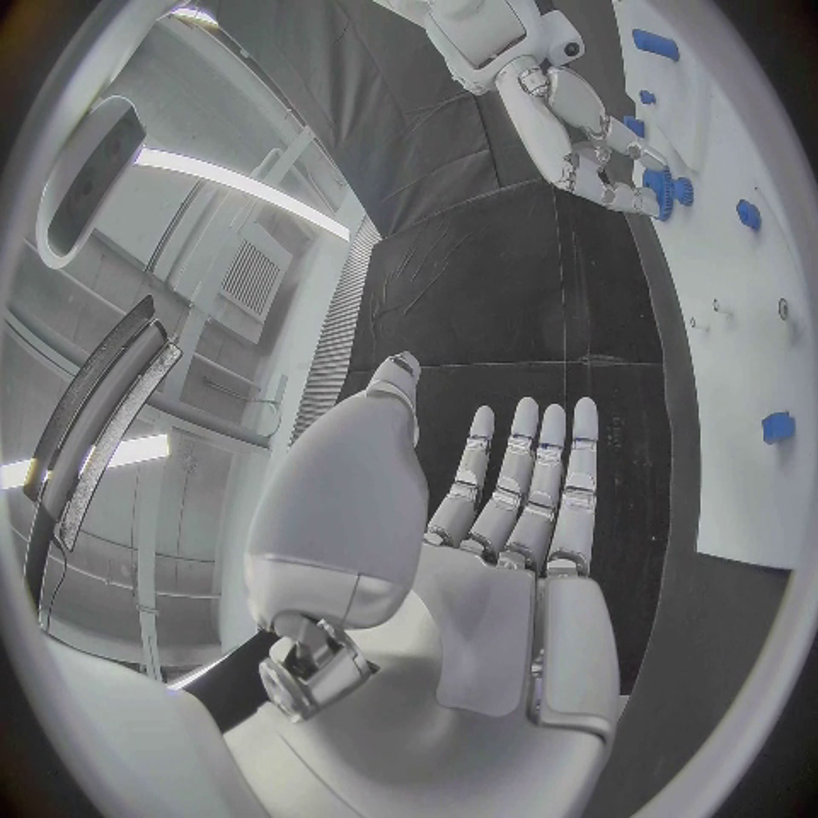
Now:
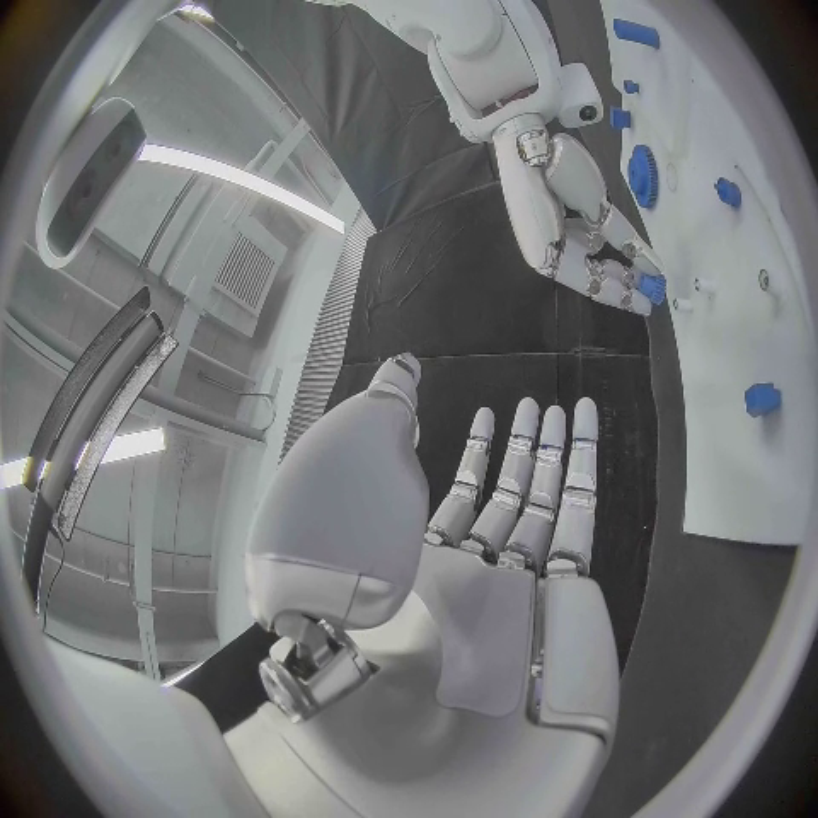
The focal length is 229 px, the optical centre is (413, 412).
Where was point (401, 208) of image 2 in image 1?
[406, 216]
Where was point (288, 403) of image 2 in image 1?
[293, 409]
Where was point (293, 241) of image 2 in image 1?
[298, 248]
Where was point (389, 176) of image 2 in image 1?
[394, 183]
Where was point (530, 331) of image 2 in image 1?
[537, 339]
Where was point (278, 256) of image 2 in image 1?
[283, 263]
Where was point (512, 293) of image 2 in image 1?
[518, 301]
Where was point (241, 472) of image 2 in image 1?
[245, 479]
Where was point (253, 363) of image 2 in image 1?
[258, 370]
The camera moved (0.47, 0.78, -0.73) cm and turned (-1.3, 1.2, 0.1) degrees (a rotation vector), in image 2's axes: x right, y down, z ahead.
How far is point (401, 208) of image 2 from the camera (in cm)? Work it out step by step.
Match in image 1: (406, 216)
Lens distortion: too large to triangulate
Estimated depth: about 120.9 cm
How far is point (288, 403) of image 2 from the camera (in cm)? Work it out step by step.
Match in image 1: (293, 409)
Lens distortion: too large to triangulate
Estimated depth: about 150.9 cm
